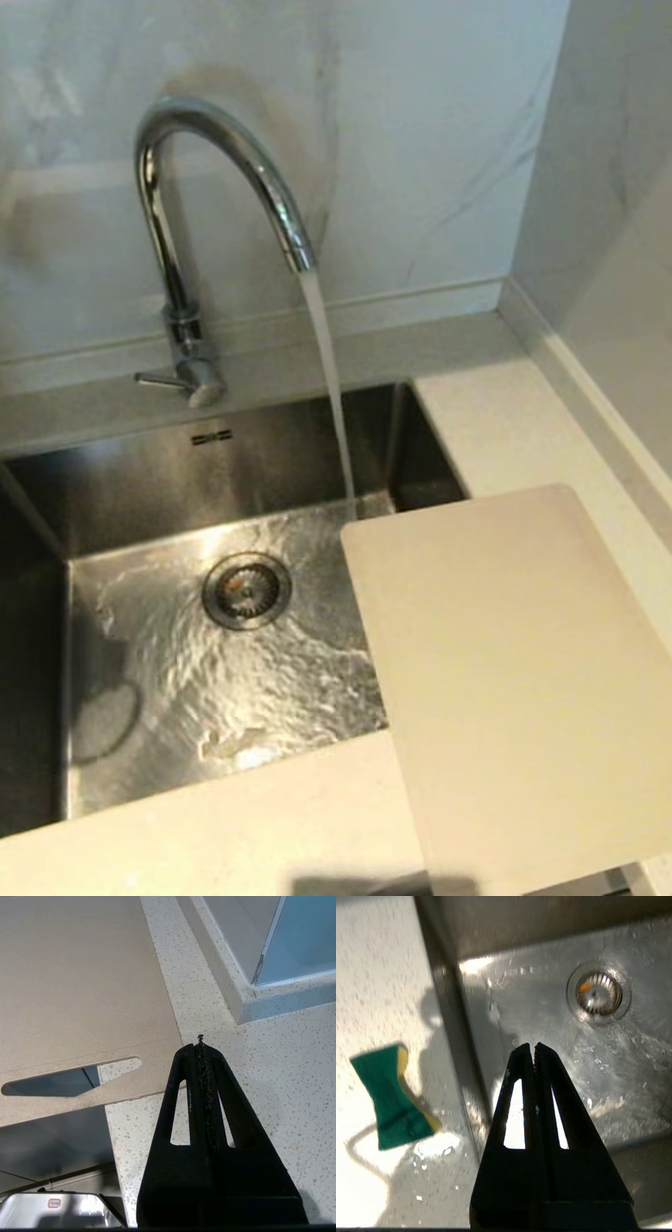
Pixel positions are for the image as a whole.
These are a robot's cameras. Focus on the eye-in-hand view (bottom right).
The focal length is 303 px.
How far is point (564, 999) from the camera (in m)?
0.537
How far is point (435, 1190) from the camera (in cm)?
28.3
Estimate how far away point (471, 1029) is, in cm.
52.8
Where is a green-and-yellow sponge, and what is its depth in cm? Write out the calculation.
Pixel: (394, 1101)
Endpoints: (380, 1047), (412, 1142)
Apparent span = sqrt((412 - 380)^2 + (1142 - 1047)^2) = 100 px
Physical span: about 9.5 cm
Depth = focal length * physical span / apparent span = 303 * 9.5 / 100 = 28.8 cm
